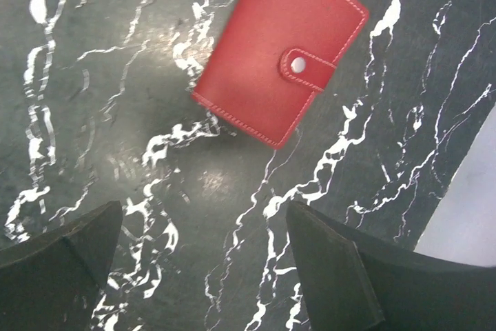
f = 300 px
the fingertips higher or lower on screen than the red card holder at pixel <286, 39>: Lower
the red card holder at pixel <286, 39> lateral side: Right
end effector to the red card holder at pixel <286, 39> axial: 10.1 cm
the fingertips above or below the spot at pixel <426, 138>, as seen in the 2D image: Below
